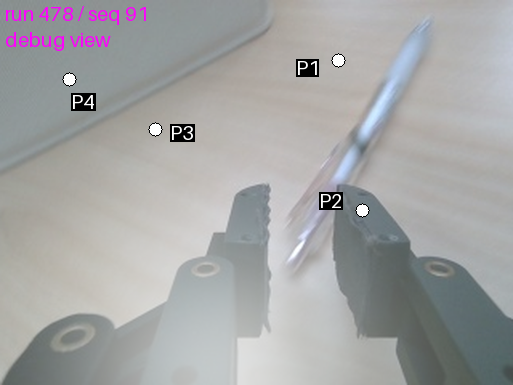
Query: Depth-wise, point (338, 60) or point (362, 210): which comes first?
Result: point (362, 210)
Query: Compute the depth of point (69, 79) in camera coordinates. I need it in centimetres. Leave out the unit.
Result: 18.1
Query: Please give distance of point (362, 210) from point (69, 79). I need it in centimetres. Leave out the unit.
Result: 16.9
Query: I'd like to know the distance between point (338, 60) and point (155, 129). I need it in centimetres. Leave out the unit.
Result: 10.7
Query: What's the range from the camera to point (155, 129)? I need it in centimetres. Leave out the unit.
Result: 19.4
